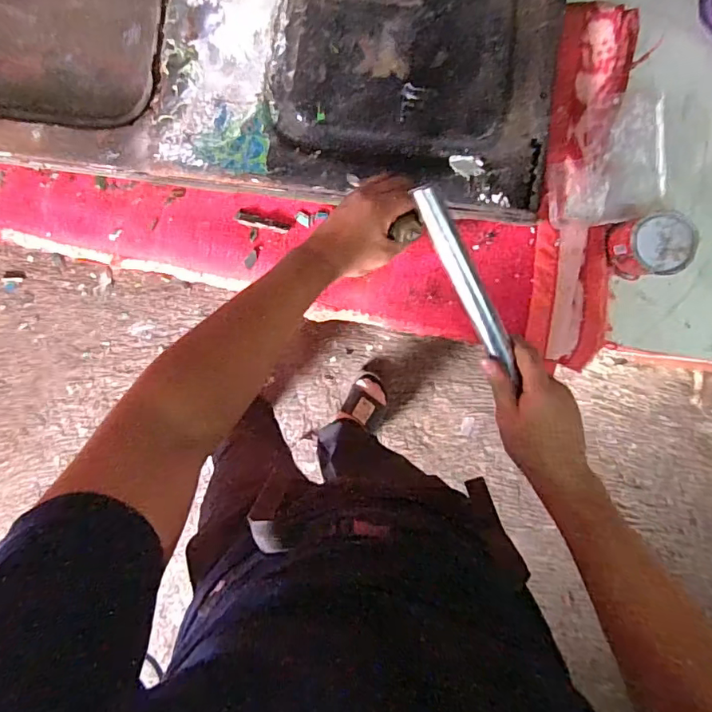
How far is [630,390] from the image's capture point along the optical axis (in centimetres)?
132.2

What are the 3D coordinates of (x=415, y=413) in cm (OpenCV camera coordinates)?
(14.4, 12.8, 134.7)

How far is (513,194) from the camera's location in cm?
57.0

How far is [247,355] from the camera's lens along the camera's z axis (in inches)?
16.61

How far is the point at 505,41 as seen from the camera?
0.550 metres

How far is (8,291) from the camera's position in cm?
127.0

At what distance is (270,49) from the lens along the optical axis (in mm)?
547

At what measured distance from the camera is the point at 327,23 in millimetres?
541

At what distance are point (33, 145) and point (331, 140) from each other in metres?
0.367

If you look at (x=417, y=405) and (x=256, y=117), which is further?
(x=417, y=405)

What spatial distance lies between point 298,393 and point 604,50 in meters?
0.997

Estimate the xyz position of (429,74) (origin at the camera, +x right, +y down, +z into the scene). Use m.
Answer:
(0.088, -0.337, 0.560)

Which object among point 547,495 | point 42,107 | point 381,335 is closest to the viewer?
point 547,495

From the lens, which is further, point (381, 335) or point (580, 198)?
point (381, 335)

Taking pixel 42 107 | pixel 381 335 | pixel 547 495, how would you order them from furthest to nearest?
pixel 381 335 → pixel 42 107 → pixel 547 495

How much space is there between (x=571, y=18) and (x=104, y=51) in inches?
22.77

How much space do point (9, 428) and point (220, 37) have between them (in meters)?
1.244

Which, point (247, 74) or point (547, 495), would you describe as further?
point (247, 74)

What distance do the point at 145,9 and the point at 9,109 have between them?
0.211 metres

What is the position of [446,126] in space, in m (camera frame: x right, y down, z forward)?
(0.106, -0.273, 0.567)

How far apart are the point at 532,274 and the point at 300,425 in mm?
843

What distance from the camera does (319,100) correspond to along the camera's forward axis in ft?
1.828

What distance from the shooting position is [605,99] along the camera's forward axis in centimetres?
58.3
